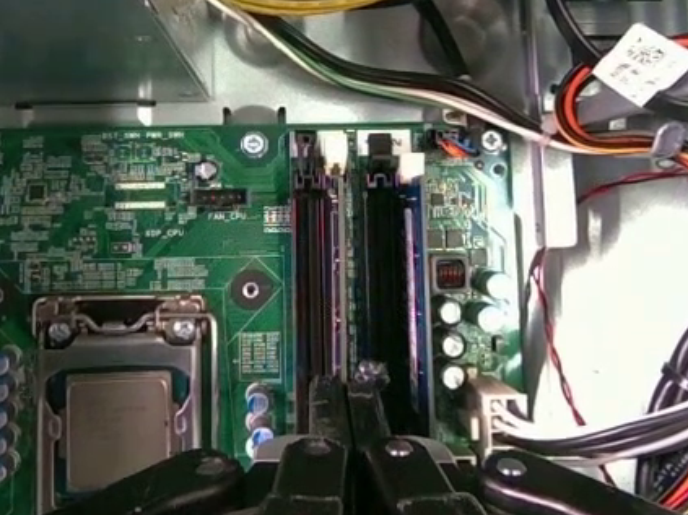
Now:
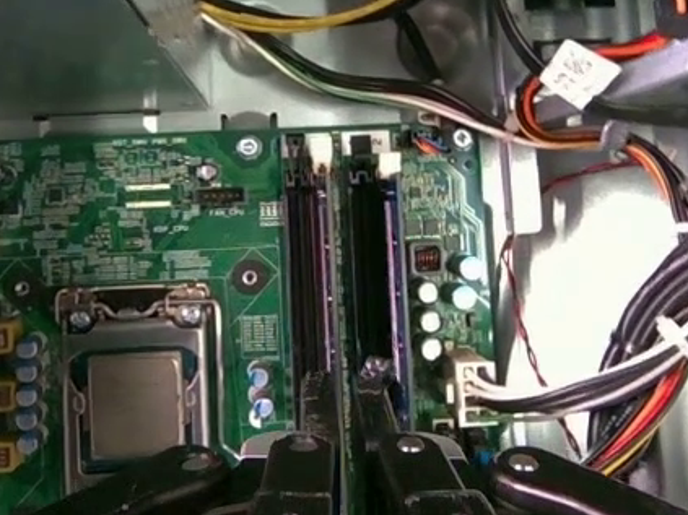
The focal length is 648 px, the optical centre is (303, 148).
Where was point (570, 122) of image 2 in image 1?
[612, 126]
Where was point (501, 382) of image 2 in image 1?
[532, 417]
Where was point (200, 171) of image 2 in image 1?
[199, 169]
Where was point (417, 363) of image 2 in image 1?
[436, 391]
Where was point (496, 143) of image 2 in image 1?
[528, 148]
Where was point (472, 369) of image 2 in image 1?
[500, 402]
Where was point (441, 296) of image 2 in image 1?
[465, 317]
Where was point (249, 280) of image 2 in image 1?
[250, 293]
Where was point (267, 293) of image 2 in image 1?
[270, 308]
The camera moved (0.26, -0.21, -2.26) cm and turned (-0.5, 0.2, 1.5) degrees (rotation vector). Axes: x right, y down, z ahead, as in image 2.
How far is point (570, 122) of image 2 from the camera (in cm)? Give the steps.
Match in image 1: (612, 126)
Lens distortion: small
Without the rotation = (612, 126) rotated by (0.5, -0.2, -1.5) degrees = (609, 112)
Shift in x = 609 - 570 = 39 px
Pixels from centre = 609 - 303 = 306 px
Depth = (focal length * move right - pixels from centre * move ahead) / shift = (648 * 0.26 - 306 * (-2.26)) / 39 = (168.48 - (-691.56)) / 39 = 860.04 / 39 = 22.1 cm
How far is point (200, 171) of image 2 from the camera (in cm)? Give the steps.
Match in image 1: (199, 169)
Lens distortion: small
Without the rotation = (199, 169) rotated by (0.5, -0.2, -1.5) degrees = (197, 166)
Shift in y = 166 - 171 = -5 px, too small to triangulate
Depth ≈ 21.5 cm
